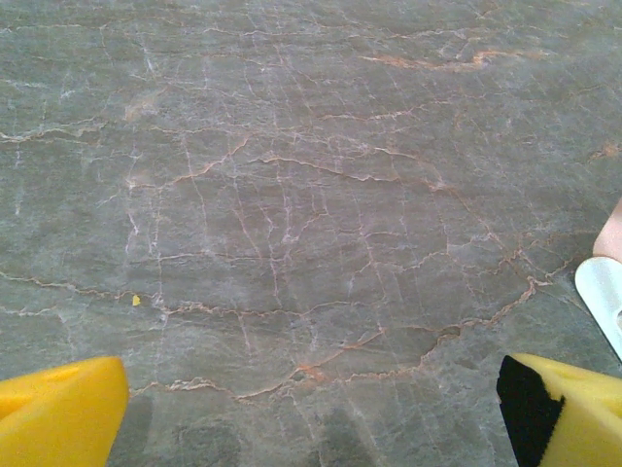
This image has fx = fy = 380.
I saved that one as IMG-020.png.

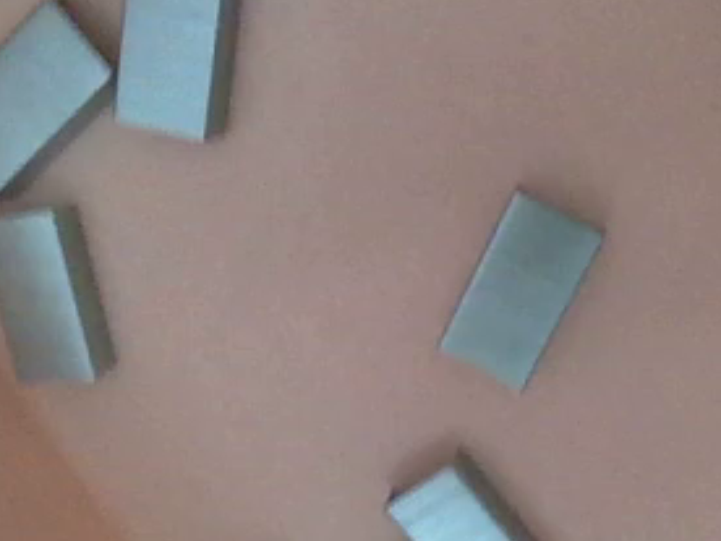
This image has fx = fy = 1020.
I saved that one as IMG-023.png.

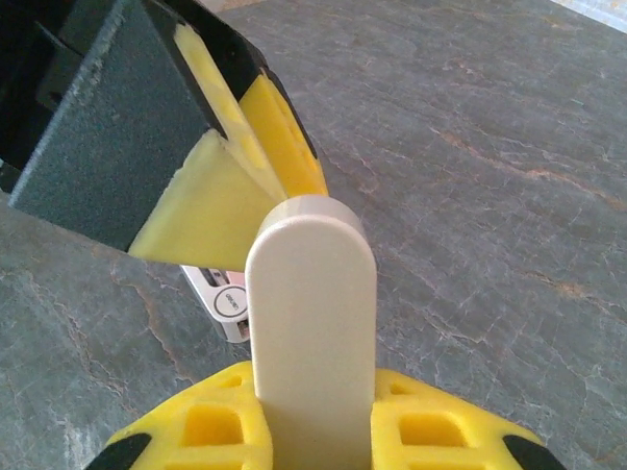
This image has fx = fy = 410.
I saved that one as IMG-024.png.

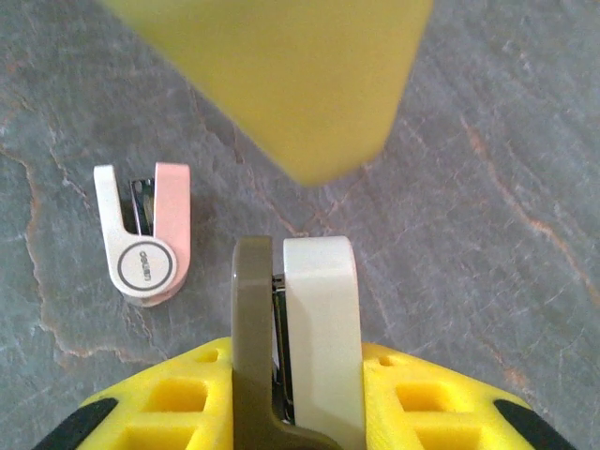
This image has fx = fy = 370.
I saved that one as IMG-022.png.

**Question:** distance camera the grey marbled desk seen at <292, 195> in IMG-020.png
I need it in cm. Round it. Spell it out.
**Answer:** eighteen centimetres

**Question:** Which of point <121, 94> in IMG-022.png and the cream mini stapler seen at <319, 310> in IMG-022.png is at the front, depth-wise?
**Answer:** the cream mini stapler seen at <319, 310> in IMG-022.png

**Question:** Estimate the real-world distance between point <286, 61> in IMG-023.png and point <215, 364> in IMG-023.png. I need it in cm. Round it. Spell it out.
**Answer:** four centimetres

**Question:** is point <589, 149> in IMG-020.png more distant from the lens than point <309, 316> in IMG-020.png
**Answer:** yes

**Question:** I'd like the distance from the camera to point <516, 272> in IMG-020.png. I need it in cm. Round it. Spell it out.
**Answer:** nineteen centimetres

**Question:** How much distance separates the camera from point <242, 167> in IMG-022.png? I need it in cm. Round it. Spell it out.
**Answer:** twenty-one centimetres

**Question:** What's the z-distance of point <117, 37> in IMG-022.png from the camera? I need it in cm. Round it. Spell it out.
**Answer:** twenty-two centimetres

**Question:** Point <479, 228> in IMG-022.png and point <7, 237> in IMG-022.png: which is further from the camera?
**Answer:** point <479, 228> in IMG-022.png

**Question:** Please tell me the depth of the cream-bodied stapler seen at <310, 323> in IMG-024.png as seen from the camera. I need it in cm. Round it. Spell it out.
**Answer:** seven centimetres

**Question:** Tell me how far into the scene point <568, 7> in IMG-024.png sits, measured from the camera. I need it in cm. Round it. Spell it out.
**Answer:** fifty-two centimetres

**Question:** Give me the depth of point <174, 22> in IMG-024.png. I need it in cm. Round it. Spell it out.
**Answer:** ten centimetres

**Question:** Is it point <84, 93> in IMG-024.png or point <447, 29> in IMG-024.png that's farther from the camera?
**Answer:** point <447, 29> in IMG-024.png

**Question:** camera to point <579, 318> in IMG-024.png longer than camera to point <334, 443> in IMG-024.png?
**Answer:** yes

